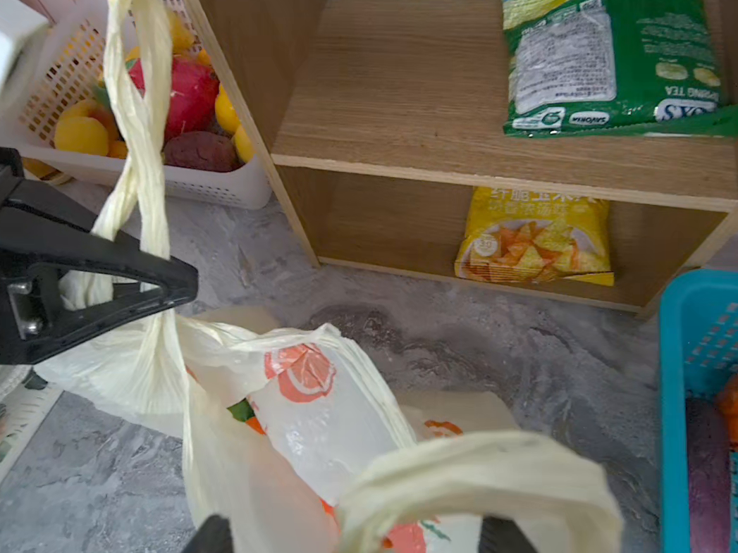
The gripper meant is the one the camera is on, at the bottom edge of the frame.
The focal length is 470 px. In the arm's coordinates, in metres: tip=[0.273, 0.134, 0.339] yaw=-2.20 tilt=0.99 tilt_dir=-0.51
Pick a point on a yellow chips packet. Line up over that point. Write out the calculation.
Yellow chips packet: at (533, 237)
Where the gripper would land: (421, 547)
Offset right in the image: about 0.122 m
Offset up in the image: about 0.228 m
Image right, in the arm's axes = (cos(yaw), sin(yaw)) = (cos(-2.20), sin(-2.20)) = (-0.589, -0.808)
Image up, in the arm's axes = (-sin(yaw), cos(yaw)) = (0.808, -0.589)
Move = offset right * image right + offset up * image up = 0.122 * (-0.589, -0.808) + 0.228 * (0.808, -0.589) = (0.112, -0.233) m
Goal = tip + move = (0.273, 0.134) + (0.112, -0.233) = (0.385, -0.099) m
Length of the move = sqrt(0.112^2 + (-0.233)^2) = 0.259 m
Lined up before moving (within 0.02 m)? 0.259 >= 0.02, so no
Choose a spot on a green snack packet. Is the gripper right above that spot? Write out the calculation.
Green snack packet: at (609, 53)
Where the gripper would land: (421, 547)
Offset right in the image: about 0.144 m
Offset up in the image: about 0.244 m
Image right, in the arm's axes = (cos(yaw), sin(yaw)) = (cos(-2.20), sin(-2.20)) = (-0.589, -0.808)
Image up, in the arm's axes = (-sin(yaw), cos(yaw)) = (0.808, -0.589)
Move = offset right * image right + offset up * image up = 0.144 * (-0.589, -0.808) + 0.244 * (0.808, -0.589) = (0.112, -0.260) m
Goal = tip + move = (0.273, 0.134) + (0.112, -0.260) = (0.385, -0.126) m
Length of the move = sqrt(0.112^2 + (-0.260)^2) = 0.283 m
Lined up (within 0.02 m)? 0.283 >= 0.02, so no
